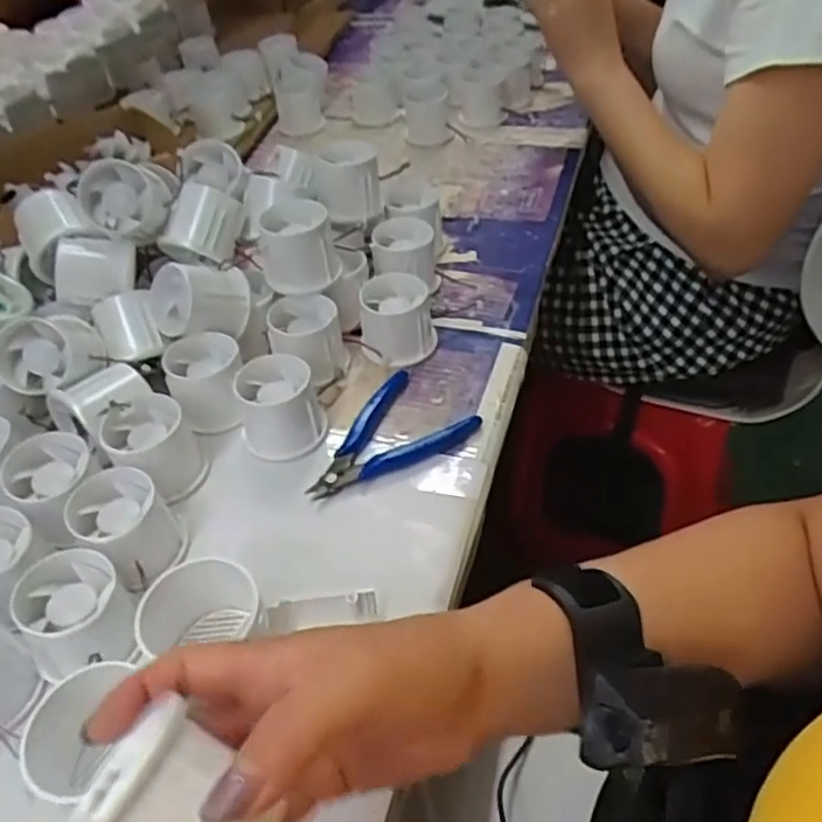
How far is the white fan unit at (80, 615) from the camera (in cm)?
36.8
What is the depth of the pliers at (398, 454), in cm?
46.6
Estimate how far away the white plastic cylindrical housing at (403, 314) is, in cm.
52.7
